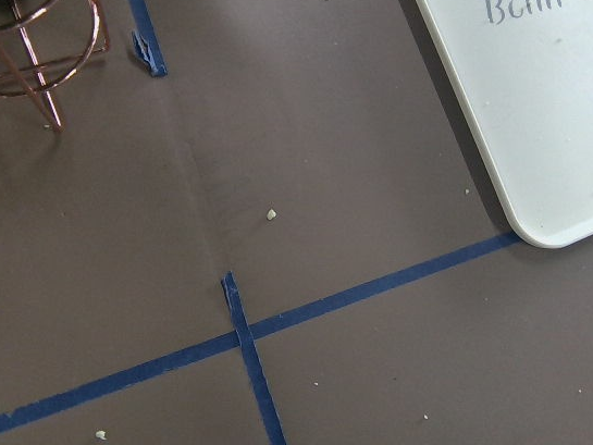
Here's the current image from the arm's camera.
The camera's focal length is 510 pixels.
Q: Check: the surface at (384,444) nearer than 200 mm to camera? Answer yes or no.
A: no
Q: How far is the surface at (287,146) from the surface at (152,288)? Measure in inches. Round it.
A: 5 in
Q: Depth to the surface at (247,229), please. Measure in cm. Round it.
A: 33 cm
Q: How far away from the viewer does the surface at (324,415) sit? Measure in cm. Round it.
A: 32 cm
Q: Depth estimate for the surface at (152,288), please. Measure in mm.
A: 308 mm
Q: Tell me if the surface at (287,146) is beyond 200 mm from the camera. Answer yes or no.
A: yes
